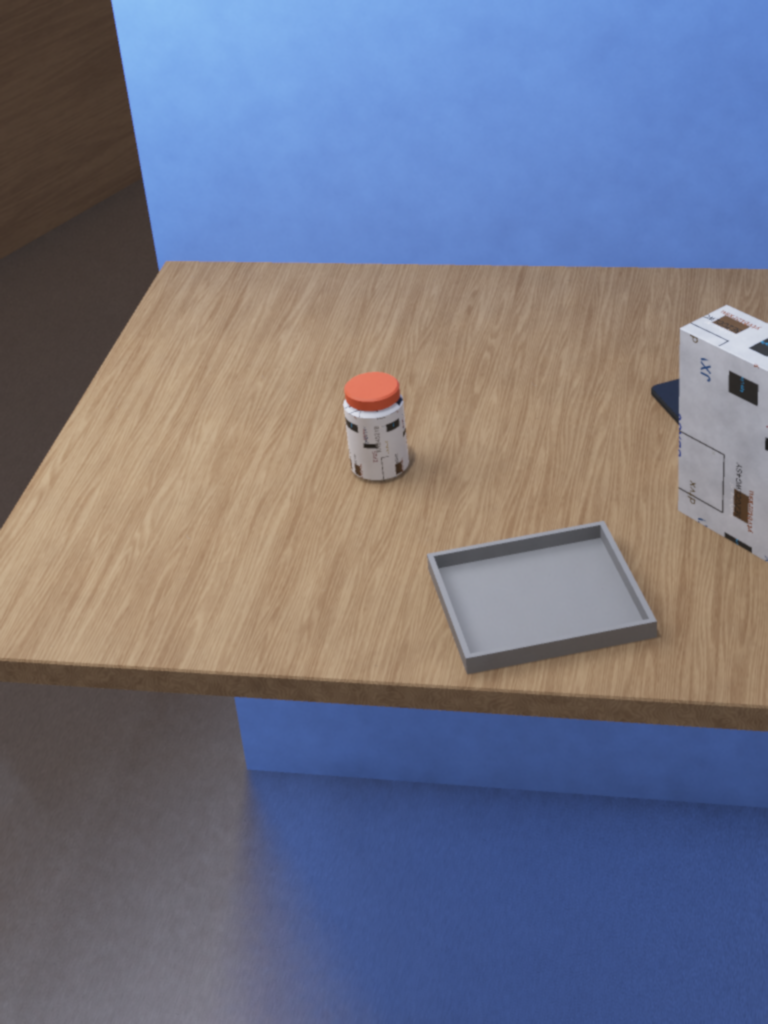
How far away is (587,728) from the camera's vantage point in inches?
104.64

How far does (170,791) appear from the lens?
9.251 ft

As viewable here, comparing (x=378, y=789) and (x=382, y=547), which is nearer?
(x=382, y=547)

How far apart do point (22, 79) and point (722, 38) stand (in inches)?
104.14

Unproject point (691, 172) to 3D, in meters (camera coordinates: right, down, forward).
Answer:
(0.361, -0.399, 2.120)

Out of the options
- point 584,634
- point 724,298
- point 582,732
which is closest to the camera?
point 584,634

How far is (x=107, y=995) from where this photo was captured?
2.496m

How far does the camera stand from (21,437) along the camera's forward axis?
3722 millimetres

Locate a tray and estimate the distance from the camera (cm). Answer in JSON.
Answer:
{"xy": [539, 597], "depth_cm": 168.5}

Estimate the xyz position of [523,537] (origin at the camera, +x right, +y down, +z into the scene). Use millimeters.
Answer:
(134, 25, 1738)

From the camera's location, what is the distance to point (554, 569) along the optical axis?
1.718m

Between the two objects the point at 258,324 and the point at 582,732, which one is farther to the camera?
the point at 582,732

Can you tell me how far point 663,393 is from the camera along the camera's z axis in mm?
1948

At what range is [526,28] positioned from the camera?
2057 millimetres

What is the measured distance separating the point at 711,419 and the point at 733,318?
95 mm

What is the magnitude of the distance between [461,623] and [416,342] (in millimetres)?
532

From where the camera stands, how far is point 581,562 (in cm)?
172.3

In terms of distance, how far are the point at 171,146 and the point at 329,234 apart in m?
0.223
